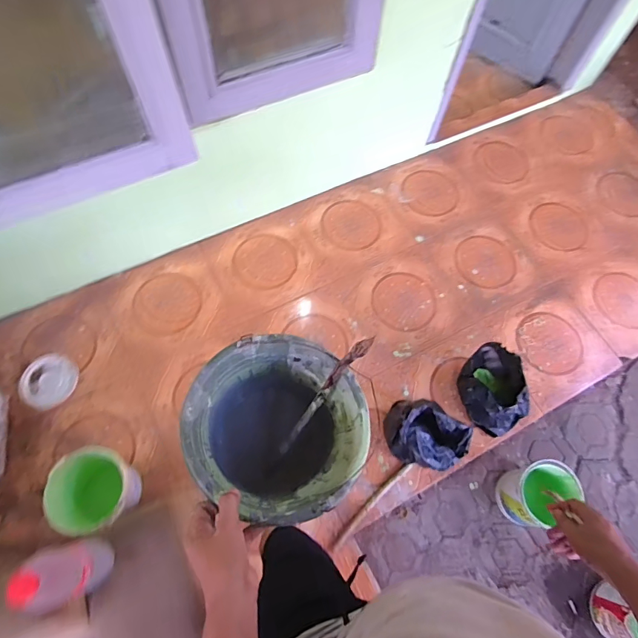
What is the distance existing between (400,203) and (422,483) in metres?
1.11

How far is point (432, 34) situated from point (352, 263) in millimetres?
863

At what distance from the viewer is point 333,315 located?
1589 mm

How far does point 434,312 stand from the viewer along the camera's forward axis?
5.263ft

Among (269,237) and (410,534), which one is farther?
(269,237)

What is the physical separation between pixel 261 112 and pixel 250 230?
434 millimetres

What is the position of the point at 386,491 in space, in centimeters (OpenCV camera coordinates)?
(21.6, 55.3, 135.0)

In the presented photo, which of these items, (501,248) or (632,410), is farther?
(501,248)

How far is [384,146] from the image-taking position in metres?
1.83

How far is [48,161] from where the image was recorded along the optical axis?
1130 mm

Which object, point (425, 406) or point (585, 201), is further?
point (585, 201)

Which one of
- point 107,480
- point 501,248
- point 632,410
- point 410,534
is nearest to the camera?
point 107,480

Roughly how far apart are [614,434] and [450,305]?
0.72 m

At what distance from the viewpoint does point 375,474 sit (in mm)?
1361

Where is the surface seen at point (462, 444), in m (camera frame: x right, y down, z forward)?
(0.432, 0.377, 1.272)

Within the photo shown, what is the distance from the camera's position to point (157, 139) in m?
1.03

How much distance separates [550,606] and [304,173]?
1704 mm

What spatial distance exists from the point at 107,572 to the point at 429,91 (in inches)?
72.81

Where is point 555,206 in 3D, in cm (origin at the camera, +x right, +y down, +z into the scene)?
(99.8, -47.6, 182.0)

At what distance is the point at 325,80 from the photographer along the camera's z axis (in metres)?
1.28

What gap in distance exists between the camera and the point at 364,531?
1.30 meters

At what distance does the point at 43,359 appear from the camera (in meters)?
1.41

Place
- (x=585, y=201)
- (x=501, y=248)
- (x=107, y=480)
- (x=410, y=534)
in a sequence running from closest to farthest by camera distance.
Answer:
(x=107, y=480) < (x=410, y=534) < (x=501, y=248) < (x=585, y=201)
